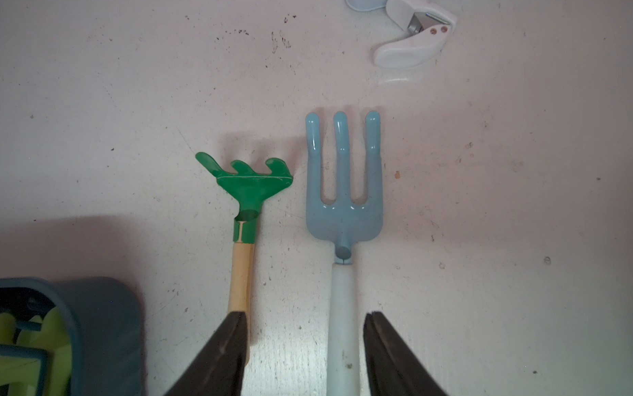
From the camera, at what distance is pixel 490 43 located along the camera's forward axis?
0.687 feet

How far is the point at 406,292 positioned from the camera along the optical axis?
190mm

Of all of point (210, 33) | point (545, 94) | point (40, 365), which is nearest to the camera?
point (40, 365)

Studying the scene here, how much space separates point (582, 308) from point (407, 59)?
22.8cm

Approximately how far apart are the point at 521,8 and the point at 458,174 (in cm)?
15.7

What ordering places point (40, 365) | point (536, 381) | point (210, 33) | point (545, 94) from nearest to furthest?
point (40, 365), point (536, 381), point (545, 94), point (210, 33)

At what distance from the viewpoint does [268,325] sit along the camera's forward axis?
196mm

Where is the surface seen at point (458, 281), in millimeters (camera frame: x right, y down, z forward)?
(115, 62, 188)

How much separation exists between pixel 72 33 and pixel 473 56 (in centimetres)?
42.2

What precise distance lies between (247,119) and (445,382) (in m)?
0.265

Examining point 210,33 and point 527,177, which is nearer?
point 527,177

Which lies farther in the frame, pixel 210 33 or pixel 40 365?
pixel 210 33

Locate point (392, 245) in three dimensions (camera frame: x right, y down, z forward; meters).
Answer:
(0.063, 0.038, 0.196)

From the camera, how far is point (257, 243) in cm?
20.5

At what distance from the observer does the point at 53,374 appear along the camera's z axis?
0.529ft

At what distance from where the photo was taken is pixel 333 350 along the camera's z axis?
17.5 centimetres

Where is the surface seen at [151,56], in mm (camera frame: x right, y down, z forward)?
(-175, -139, 237)

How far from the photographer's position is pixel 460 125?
0.665ft

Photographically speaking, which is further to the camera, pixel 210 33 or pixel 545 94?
pixel 210 33

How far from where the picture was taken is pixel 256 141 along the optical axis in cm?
21.6

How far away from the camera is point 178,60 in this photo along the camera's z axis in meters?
0.234

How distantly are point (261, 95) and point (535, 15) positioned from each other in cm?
25.9

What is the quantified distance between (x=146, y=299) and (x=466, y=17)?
0.381m
